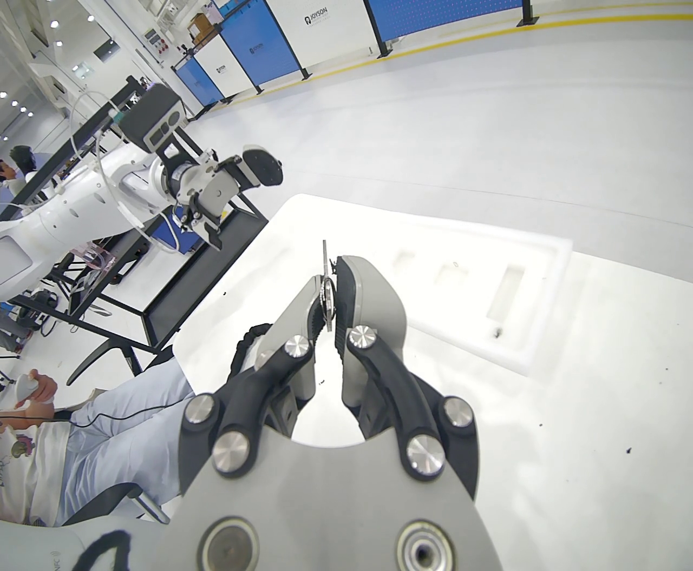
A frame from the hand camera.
Prompt: Please report the distance between the lens and the foam tray at column 487, row 259. Round it.
Response: about 41 cm

Prompt: What's the depth to the spot at pixel column 325, row 389? Round it.
Response: about 45 cm

Prompt: Of the two, the spot at pixel column 509, row 365 and the spot at pixel column 505, row 98, which one is farther back?
Response: the spot at pixel column 505, row 98

Prompt: Depth to the spot at pixel column 253, row 411, please. Round it.
Response: about 7 cm

Prompt: how far away is the spot at pixel column 466, row 455 from the camera in this shot
Round it.
Response: about 6 cm

Prompt: What depth does the camera see the spot at pixel column 478, row 219 at? Round it.
Response: about 113 cm

Prompt: How far from the camera would you say the spot at pixel column 538, row 105 is? Round it.
Response: about 133 cm

